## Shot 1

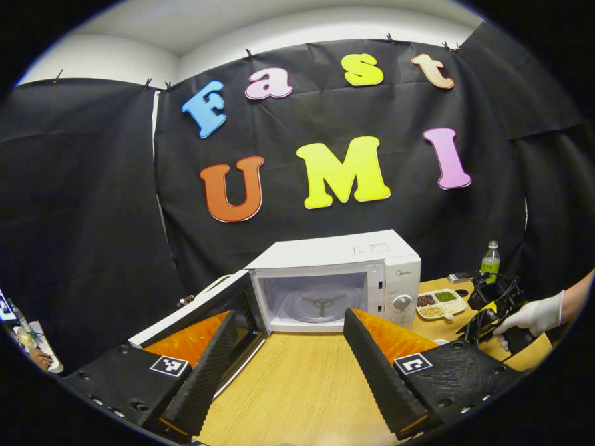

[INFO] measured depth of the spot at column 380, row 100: 69 cm.
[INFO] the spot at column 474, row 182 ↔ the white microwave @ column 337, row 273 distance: 73 cm.
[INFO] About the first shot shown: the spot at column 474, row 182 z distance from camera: 63 cm.
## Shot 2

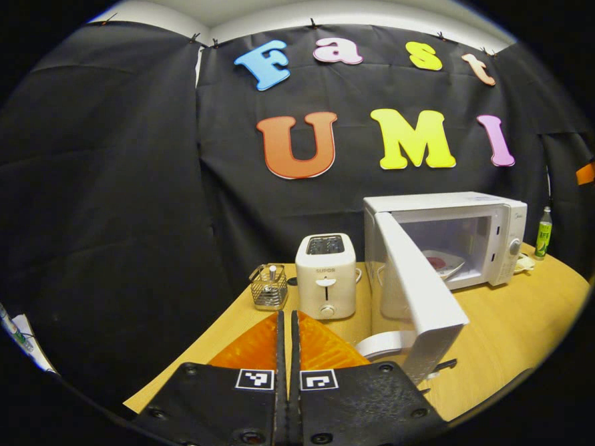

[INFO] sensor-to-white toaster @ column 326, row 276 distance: 37 cm.
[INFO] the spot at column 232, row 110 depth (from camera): 71 cm.
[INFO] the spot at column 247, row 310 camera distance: 45 cm.
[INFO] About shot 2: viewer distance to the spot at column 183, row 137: 65 cm.
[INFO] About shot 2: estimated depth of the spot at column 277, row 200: 75 cm.
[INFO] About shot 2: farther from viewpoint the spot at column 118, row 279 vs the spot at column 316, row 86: The spot at column 316, row 86.
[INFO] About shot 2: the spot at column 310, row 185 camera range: 73 cm.
